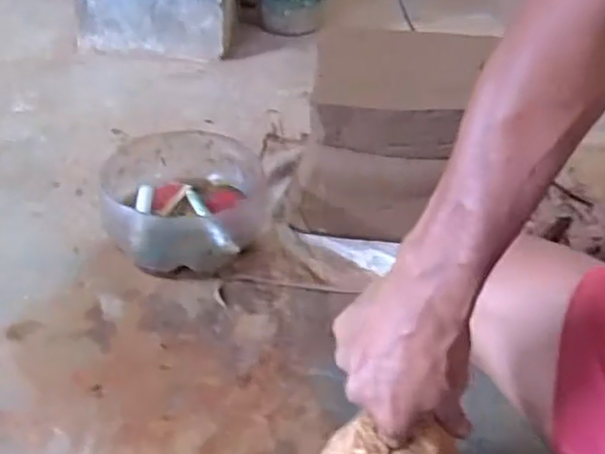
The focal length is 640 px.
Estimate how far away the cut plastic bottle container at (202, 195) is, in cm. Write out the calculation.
Endpoints: (100, 200), (267, 200)
Real size ≈ 26.1 cm
Size in pixels = 267 − 100 = 167 px
Depth = focal length × real size / size in pixels = 640 × 26.1 / 167 = 100.0 cm
